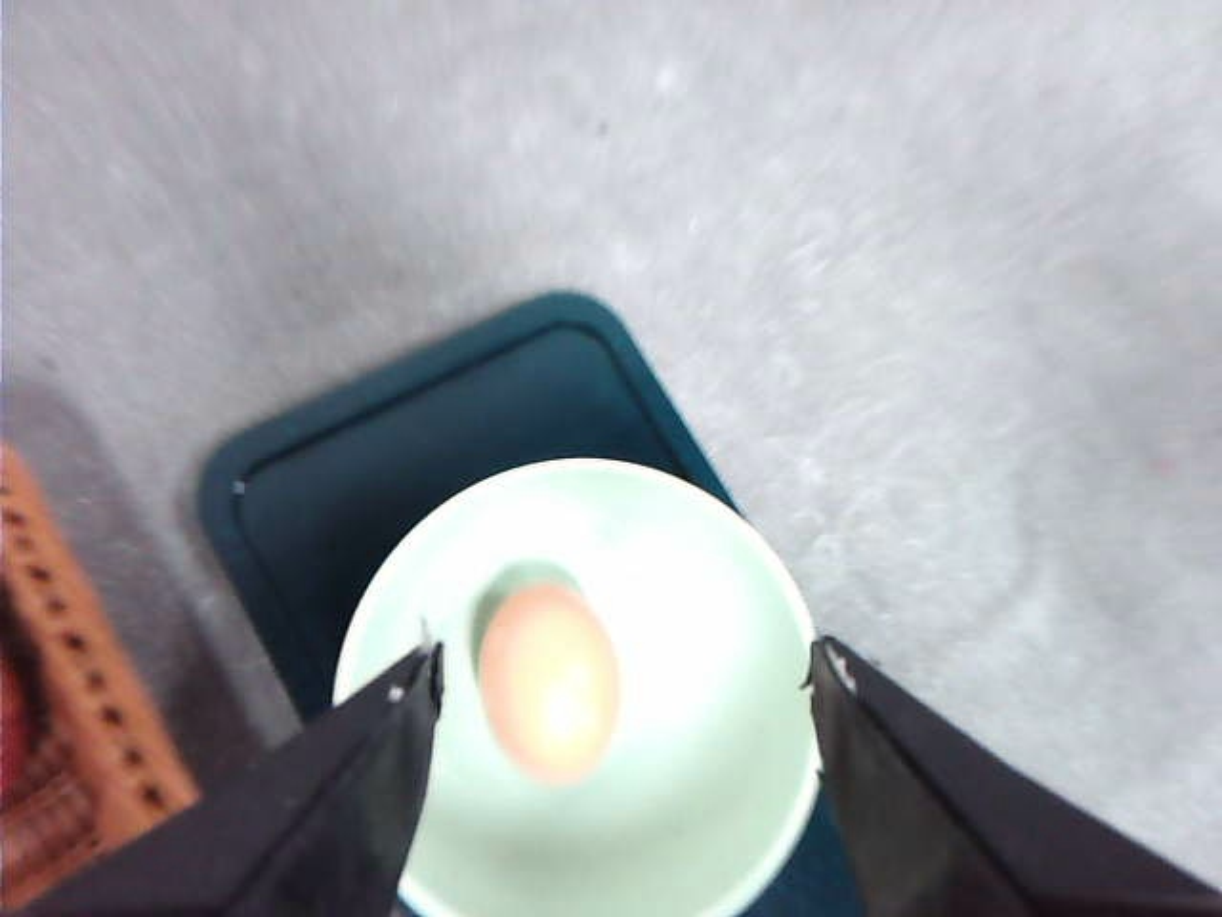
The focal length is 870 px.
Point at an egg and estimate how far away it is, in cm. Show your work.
Pixel: (548, 677)
Edge pixels: (548, 583), (548, 782)
Size in the image = 782 - 583 = 199 px
Physical size: about 6.1 cm
Depth = focal length * physical size / size in the image = 870 * 6.1 / 199 = 26.7 cm
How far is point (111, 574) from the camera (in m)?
0.29
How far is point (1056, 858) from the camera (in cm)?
7.5
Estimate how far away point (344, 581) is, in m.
0.30
